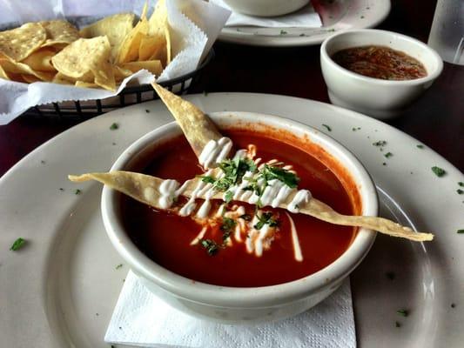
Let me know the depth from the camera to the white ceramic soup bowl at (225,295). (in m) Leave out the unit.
0.324
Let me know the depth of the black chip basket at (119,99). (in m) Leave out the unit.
0.490
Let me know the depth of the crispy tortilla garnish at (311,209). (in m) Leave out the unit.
0.365
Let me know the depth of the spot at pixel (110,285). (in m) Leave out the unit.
0.376
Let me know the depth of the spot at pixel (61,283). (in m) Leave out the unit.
0.371
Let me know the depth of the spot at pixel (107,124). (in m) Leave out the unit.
0.461
